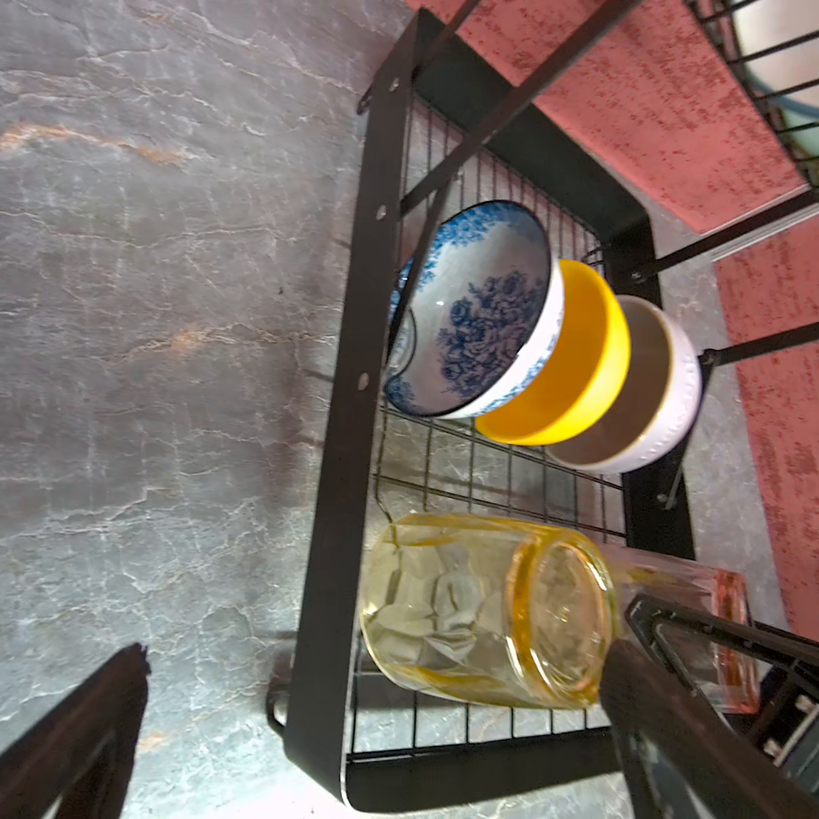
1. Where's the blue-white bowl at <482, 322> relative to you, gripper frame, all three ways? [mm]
right by 71, up by 2 and forward by 219
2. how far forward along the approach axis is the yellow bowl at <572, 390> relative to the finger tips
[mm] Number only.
162
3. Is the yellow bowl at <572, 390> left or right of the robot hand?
right
